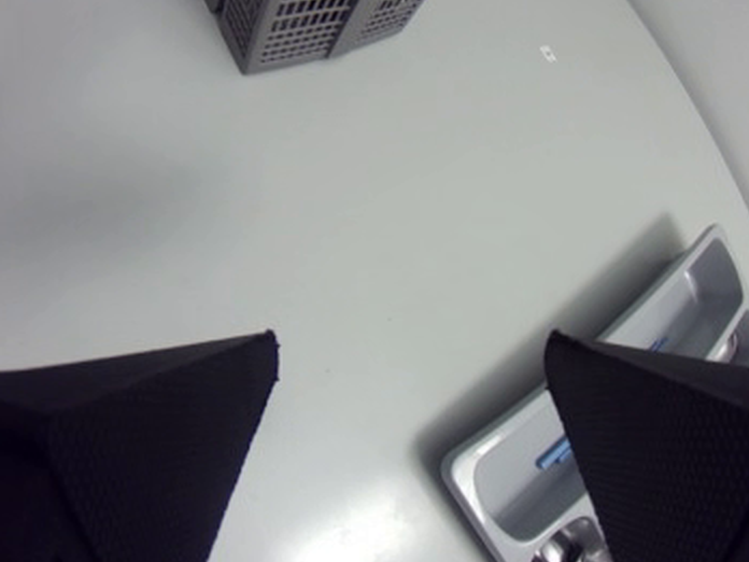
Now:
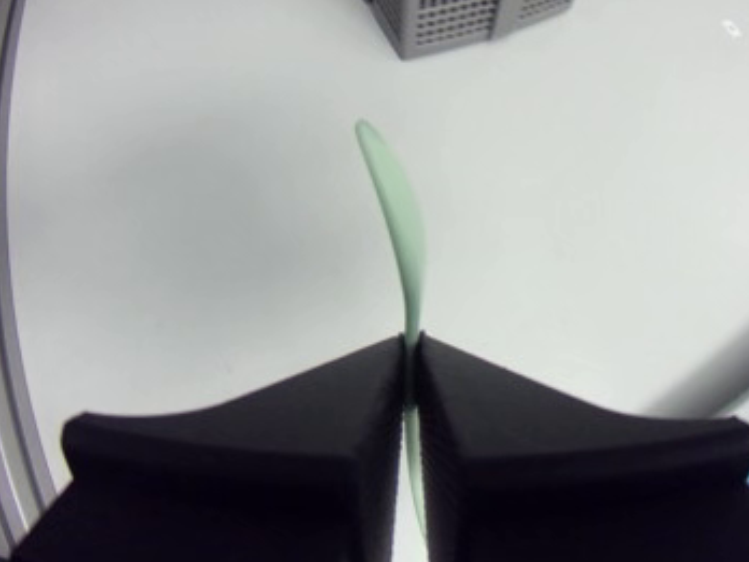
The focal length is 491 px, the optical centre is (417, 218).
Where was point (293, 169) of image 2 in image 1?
[143, 182]
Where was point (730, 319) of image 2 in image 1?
[537, 314]
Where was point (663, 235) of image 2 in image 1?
[476, 243]
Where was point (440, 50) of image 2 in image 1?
[280, 67]
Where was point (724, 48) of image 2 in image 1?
[539, 73]
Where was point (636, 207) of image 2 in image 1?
[452, 219]
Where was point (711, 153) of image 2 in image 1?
[520, 170]
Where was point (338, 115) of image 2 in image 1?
[184, 128]
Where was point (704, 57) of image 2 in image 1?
[520, 81]
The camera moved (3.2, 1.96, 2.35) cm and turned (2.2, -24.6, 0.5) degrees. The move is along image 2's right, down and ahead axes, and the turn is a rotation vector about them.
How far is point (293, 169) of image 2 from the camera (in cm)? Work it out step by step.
Match in image 1: (143, 182)
Lens distortion: too large to triangulate
Depth ~ 28.3 cm
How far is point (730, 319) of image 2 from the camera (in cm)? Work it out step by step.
Match in image 1: (537, 314)
Lens distortion: too large to triangulate
Depth ~ 26.1 cm
